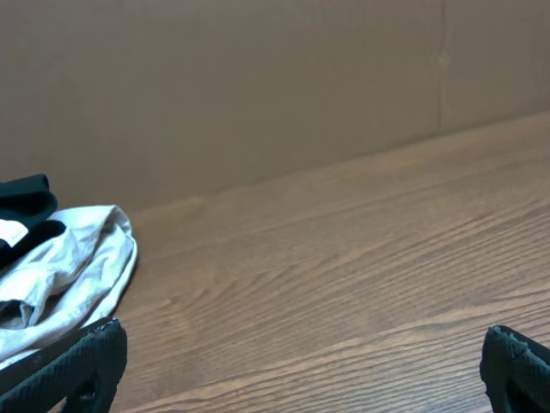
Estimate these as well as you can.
the small white rectangular tag left or right of hand: left
sideways offset of the cloth at pixel [60, 287] from fingertips: left: 238 mm
jaw tips to the small white rectangular tag forward along the gripper's axis: 211 mm
depth of the cloth at pixel [60, 287]: 355 mm
